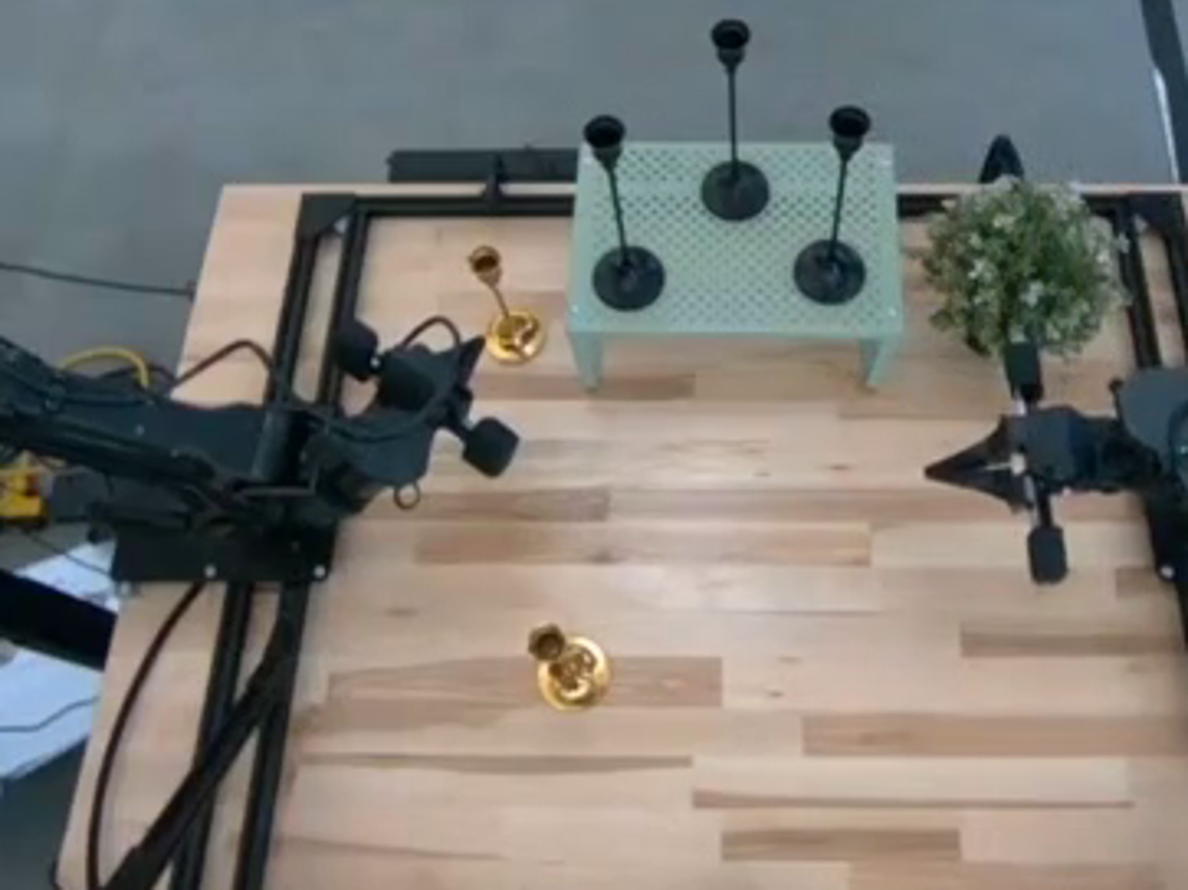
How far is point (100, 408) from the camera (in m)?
0.799
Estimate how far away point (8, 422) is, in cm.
77.7
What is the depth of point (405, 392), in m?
0.861
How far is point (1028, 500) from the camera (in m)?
0.825
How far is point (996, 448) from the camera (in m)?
0.834
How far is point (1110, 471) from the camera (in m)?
0.794
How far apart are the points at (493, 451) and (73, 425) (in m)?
0.316
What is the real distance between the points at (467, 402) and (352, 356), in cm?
10.8
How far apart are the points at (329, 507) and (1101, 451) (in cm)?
62.0
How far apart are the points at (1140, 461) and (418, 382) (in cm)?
57.1
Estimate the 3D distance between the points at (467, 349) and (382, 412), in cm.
10.8
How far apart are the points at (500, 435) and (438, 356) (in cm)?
10.1
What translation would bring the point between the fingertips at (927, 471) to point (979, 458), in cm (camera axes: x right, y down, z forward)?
3.9, -1.3, -1.8
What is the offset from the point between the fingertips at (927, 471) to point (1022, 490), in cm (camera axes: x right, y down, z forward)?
6.6, 1.0, -4.4
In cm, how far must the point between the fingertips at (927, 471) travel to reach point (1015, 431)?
8.1
